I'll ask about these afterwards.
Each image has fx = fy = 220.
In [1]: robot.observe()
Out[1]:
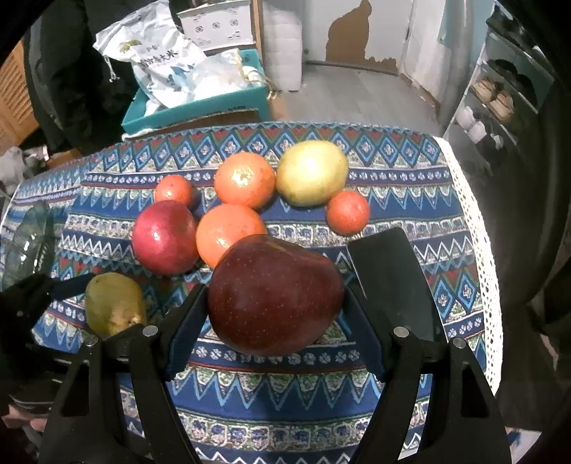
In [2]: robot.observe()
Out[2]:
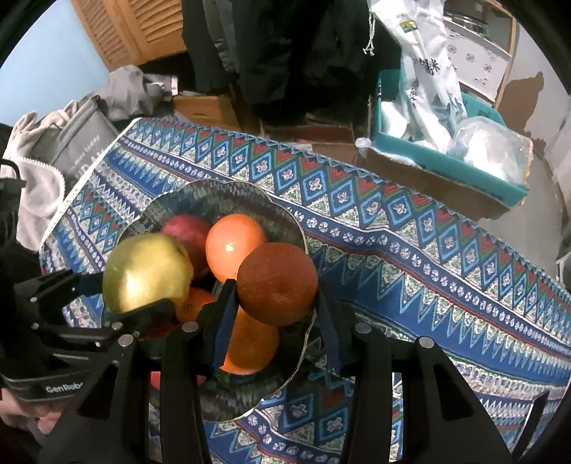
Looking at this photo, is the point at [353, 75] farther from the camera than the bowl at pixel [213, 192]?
yes
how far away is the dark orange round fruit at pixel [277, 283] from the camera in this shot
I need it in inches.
3.9 inches
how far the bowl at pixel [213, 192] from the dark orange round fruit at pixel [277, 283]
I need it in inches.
8.3 inches
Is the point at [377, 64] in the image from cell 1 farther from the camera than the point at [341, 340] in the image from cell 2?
yes
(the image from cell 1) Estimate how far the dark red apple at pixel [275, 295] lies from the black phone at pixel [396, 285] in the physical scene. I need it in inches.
6.5 inches
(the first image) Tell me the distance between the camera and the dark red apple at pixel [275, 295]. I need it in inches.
3.4 inches
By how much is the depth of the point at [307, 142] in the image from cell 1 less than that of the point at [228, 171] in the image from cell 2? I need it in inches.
2.8 inches
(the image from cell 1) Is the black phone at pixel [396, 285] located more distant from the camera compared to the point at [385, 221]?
no
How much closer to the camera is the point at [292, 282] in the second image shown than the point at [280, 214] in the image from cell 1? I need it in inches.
5.9 inches
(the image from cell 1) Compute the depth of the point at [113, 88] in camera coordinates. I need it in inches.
16.4 inches
